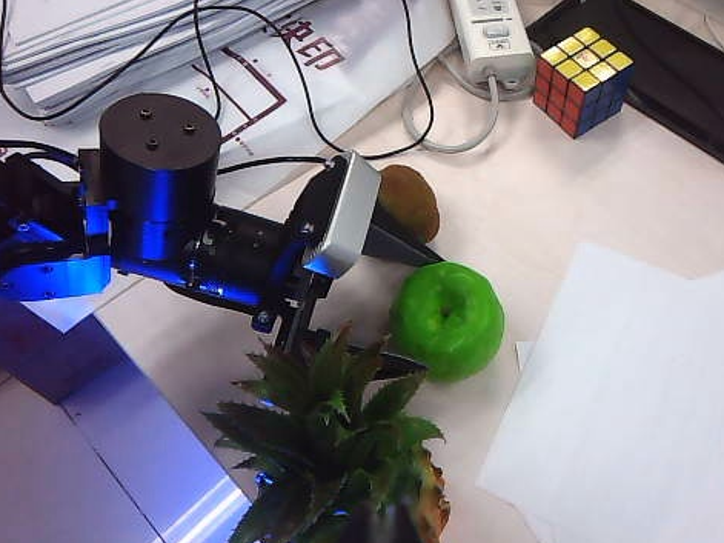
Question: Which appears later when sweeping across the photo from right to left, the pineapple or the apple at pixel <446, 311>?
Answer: The pineapple.

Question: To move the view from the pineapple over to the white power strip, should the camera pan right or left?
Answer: Right.

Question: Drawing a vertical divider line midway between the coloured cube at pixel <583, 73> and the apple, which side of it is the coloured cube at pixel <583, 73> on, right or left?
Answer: Right.

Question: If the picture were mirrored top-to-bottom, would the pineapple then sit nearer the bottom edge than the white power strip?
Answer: No.

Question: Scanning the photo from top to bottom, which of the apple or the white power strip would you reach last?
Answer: The apple.

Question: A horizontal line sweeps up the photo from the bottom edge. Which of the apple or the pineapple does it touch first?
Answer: The pineapple.

